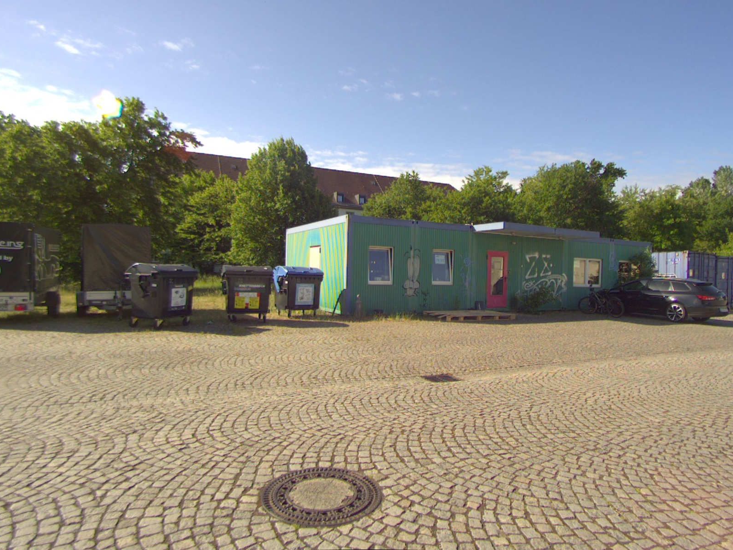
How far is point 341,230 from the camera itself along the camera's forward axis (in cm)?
1381

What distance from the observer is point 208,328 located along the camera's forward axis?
9.52m

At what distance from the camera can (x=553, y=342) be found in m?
9.47

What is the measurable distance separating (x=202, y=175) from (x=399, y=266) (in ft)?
156

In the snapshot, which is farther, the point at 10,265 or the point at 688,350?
the point at 10,265

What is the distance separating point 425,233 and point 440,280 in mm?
1673

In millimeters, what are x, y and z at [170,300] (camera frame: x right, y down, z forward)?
(-4573, 572, 10563)

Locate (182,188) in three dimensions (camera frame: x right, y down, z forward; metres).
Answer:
(-21.97, -9.95, 54.33)

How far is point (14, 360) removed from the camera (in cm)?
639

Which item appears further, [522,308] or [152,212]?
[152,212]

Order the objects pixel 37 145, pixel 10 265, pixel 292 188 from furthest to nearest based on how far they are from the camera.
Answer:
pixel 292 188 → pixel 37 145 → pixel 10 265

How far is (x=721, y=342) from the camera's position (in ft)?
33.9

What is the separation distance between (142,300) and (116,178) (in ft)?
91.8

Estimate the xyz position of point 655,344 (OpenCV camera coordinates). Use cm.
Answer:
(627, 145, 970)

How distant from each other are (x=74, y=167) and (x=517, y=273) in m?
28.8

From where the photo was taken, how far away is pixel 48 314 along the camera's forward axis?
1130 centimetres

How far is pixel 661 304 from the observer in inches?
605

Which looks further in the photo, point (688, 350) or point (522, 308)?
point (522, 308)

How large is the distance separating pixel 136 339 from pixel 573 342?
8.60 m

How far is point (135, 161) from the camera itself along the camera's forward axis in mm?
35080

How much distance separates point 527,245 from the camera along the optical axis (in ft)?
57.2

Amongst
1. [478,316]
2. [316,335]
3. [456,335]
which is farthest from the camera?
[478,316]

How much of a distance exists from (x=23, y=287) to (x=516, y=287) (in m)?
15.3
